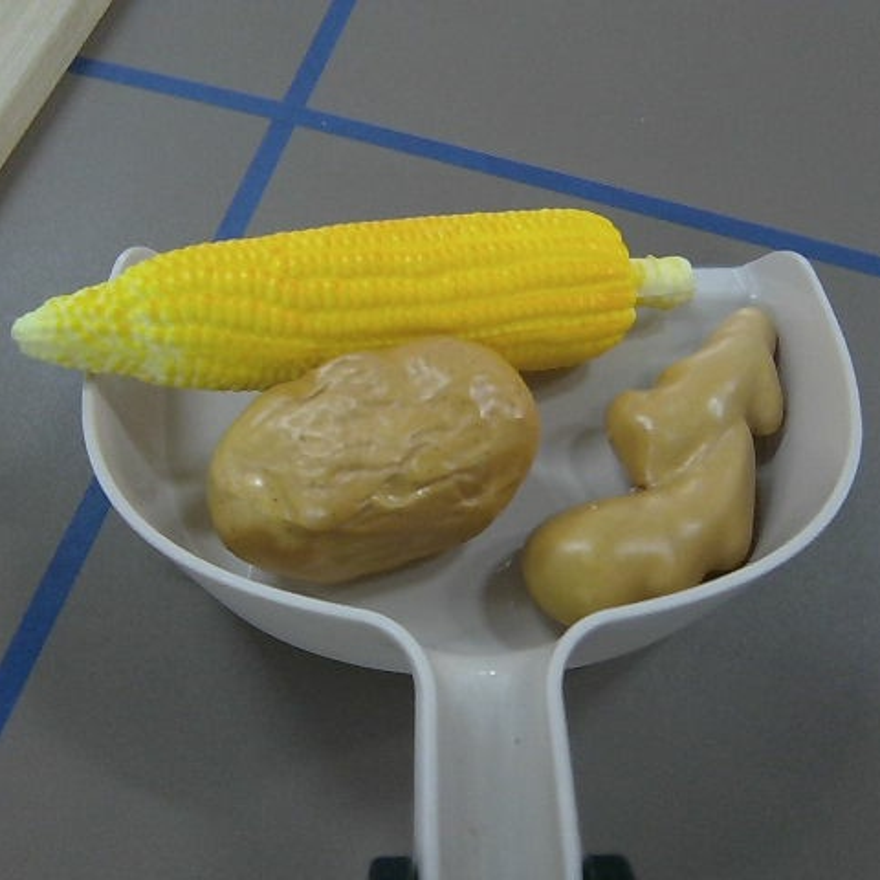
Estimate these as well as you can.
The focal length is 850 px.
Set the gripper width for the potato at pixel (374, 462): how wide is it? A rough figure will do.
Answer: 56mm.
Depth of the potato at pixel (374, 462) from the viewer? A rough figure will do.
Answer: 206mm.
